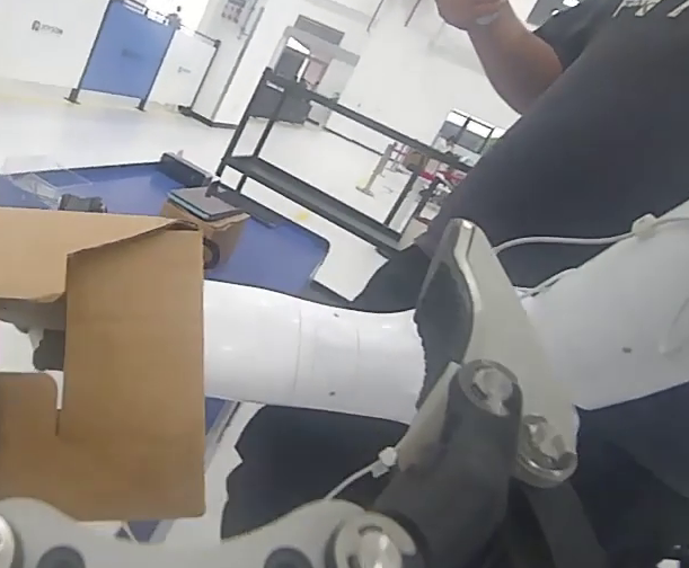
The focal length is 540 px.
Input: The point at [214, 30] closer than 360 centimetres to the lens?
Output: No
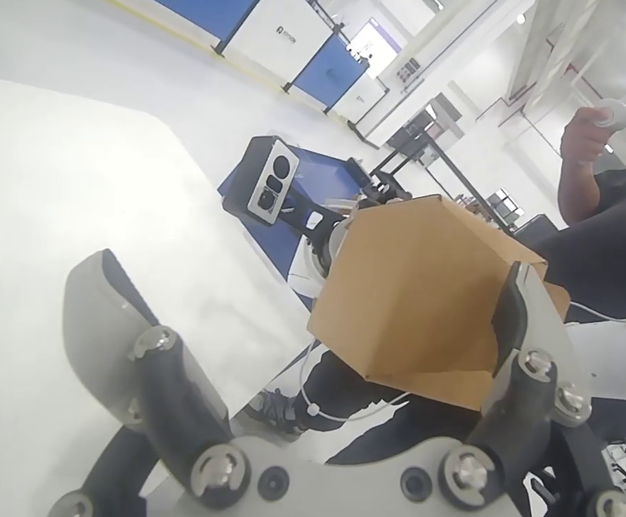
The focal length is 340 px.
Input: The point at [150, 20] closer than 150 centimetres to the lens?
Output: No
